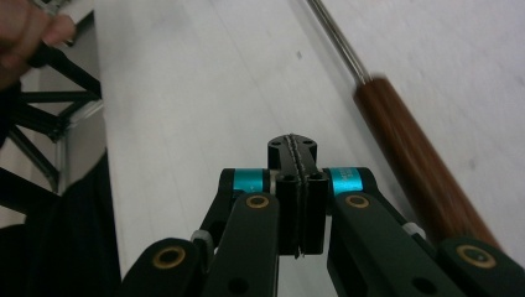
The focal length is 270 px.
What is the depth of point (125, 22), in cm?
27.0
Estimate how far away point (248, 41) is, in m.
0.184
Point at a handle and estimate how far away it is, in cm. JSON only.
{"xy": [445, 212], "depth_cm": 9.4}
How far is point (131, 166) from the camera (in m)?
0.190
